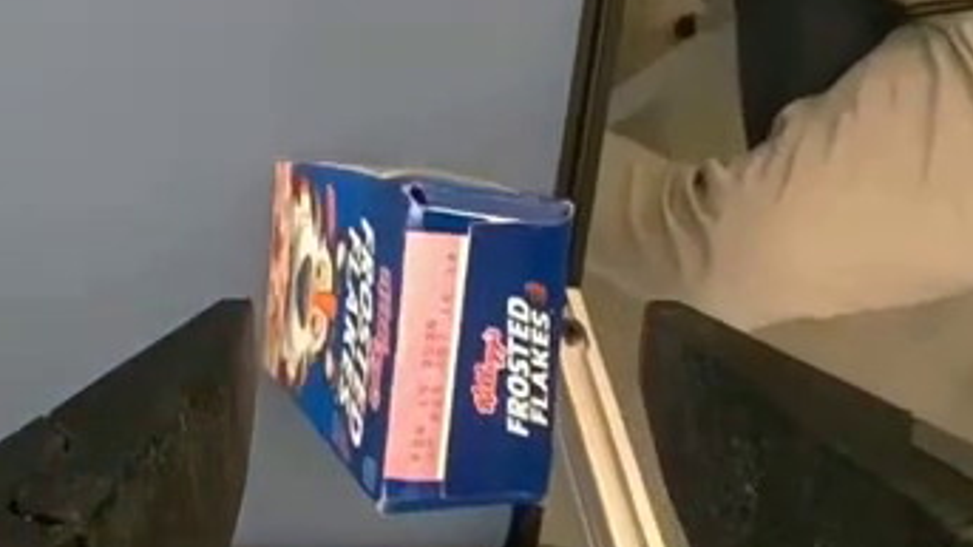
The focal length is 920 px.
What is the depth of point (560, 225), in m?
0.202
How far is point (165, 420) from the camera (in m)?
0.074
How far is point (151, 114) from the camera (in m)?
0.285
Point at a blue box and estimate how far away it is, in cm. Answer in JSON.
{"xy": [421, 256], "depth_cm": 19.3}
